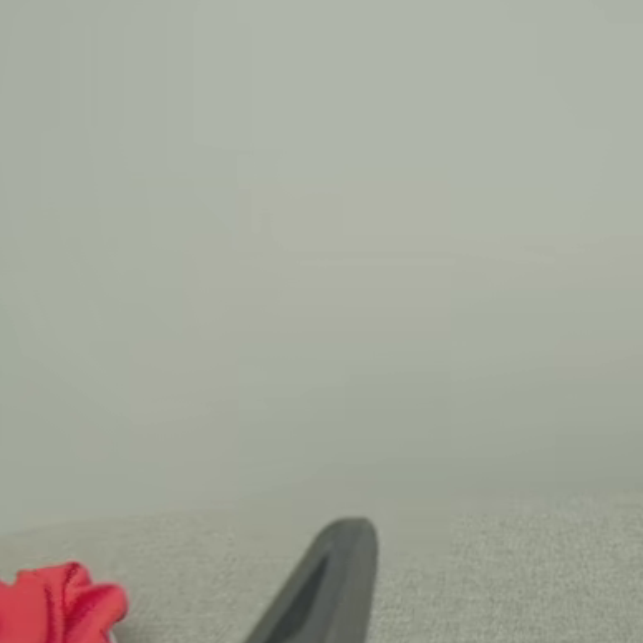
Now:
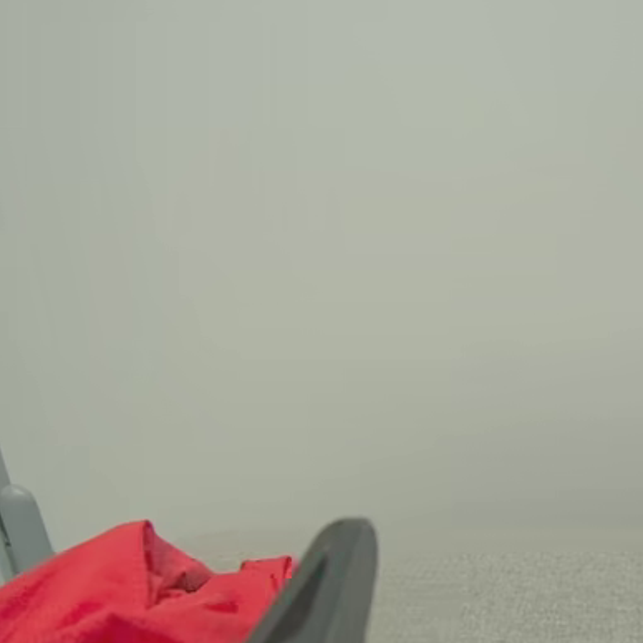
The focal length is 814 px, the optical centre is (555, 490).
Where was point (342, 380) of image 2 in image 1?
[192, 349]
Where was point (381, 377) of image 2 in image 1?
[237, 343]
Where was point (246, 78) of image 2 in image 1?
[47, 7]
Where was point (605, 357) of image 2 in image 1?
[481, 311]
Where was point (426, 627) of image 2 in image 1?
[245, 635]
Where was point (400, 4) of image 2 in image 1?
out of view
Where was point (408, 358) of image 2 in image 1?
[264, 322]
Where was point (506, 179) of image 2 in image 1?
[355, 116]
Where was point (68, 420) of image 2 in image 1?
out of view
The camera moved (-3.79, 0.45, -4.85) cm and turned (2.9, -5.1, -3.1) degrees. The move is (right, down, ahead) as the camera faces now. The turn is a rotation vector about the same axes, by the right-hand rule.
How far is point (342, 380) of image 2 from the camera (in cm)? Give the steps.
Same point in image 1: (192, 349)
Lens distortion: small
With the camera's turn undone = (192, 349) rotated by (-2.9, 5.1, 3.1) degrees = (285, 379)
Parallax in x = 285 - 342 = -57 px
Pixels from centre = 285 - 555 = -270 px
Depth = (focal length * move right - pixels from centre * move ahead) / parallax = (814 * (-3.79) - (-270) * (-4.85)) / (-57) = (-3085.06 - 1309.5) / (-57) = -4394.56 / (-57) = 77.1 cm
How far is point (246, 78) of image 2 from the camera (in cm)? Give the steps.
Same point in image 1: (47, 7)
Lens distortion: too large to triangulate
Depth: about 65.7 cm
